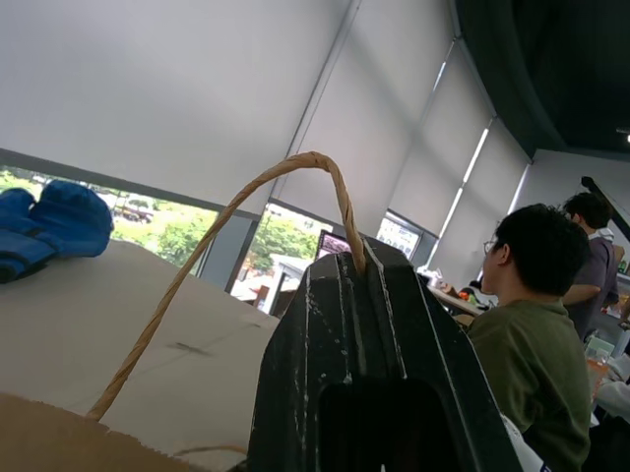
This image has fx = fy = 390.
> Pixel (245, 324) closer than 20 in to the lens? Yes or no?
no
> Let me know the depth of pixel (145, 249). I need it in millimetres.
Maybe 871 mm.
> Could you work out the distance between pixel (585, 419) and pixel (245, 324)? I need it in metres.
Looks like 0.713 m.
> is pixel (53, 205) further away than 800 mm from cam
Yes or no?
no
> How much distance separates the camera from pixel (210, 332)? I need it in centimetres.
The camera is 59.0 cm from pixel (210, 332).
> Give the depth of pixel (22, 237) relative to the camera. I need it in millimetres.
Roughly 526 mm from the viewpoint.
